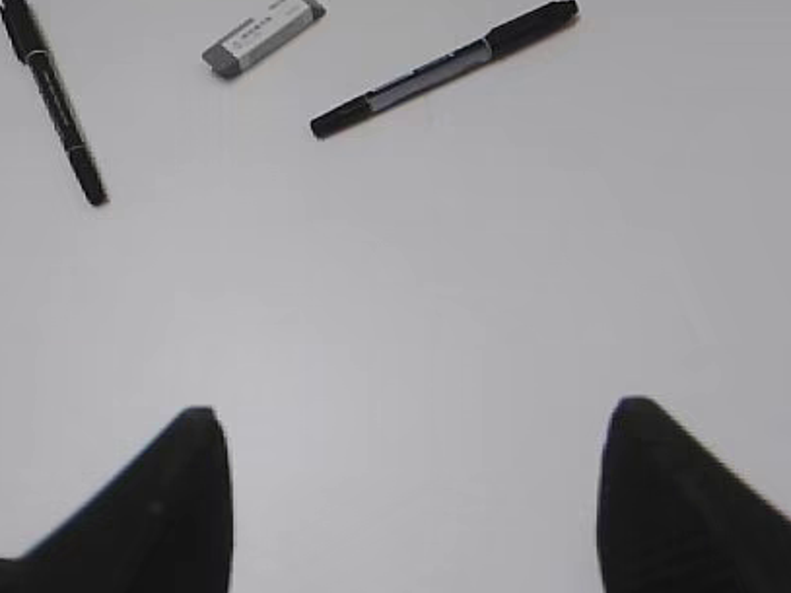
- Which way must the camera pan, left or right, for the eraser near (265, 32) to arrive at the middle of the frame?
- left
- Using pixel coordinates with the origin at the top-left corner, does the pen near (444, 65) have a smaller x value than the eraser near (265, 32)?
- no
